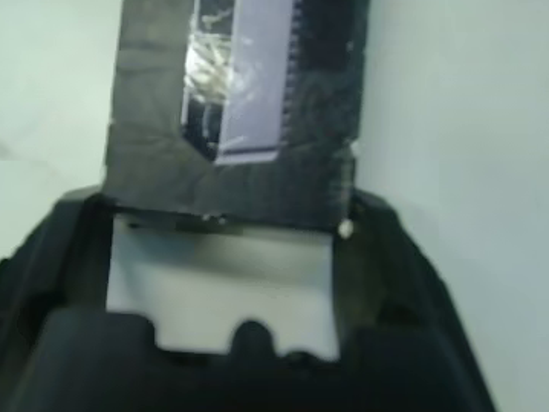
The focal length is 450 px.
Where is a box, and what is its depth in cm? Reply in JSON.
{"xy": [240, 49], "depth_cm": 9.7}
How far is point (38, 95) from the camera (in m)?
0.125
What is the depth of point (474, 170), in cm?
12.3
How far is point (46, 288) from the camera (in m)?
0.072
